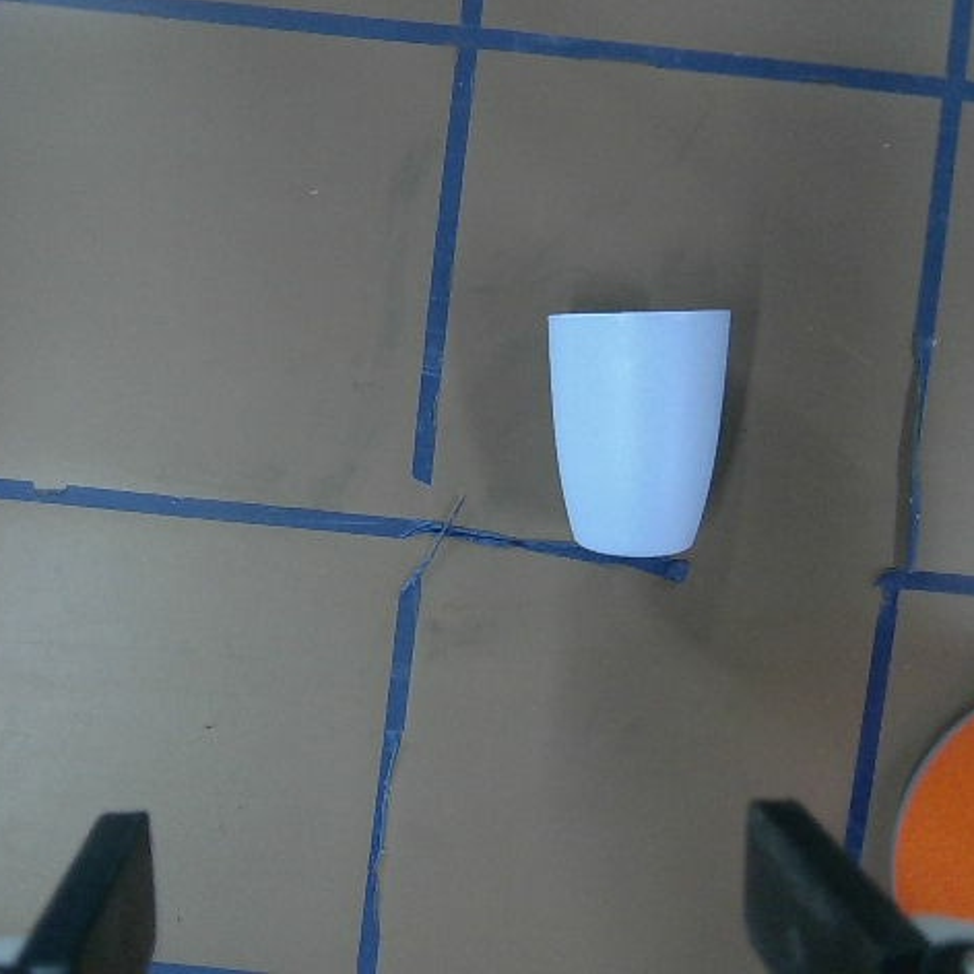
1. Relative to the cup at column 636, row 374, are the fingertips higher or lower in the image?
lower
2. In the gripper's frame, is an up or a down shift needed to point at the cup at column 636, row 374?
up
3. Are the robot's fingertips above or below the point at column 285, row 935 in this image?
above
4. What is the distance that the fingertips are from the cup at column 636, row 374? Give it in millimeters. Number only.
278
